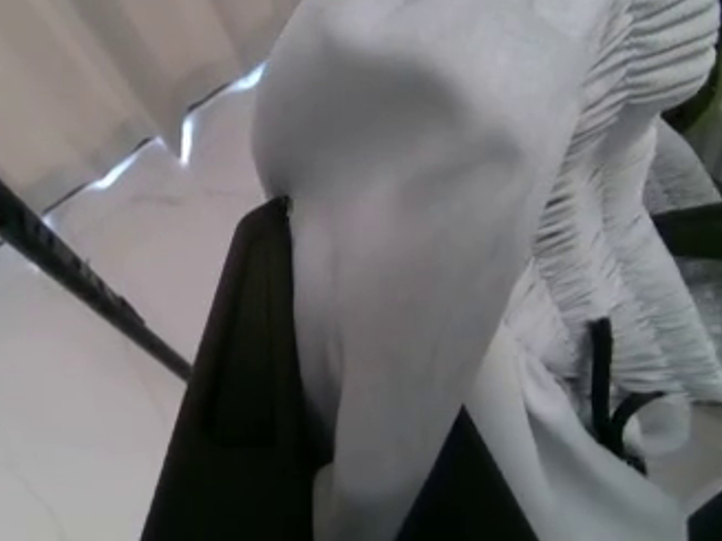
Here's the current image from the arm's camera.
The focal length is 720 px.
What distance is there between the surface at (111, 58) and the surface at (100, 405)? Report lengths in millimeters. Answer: 698 mm
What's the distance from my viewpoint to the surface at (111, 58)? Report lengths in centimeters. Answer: 139.4 cm
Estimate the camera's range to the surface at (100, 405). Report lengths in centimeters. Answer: 136.8 cm
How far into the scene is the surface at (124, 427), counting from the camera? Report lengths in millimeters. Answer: 1335 mm
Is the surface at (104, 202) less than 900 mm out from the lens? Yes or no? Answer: No
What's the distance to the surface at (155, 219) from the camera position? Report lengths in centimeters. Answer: 155.1 cm
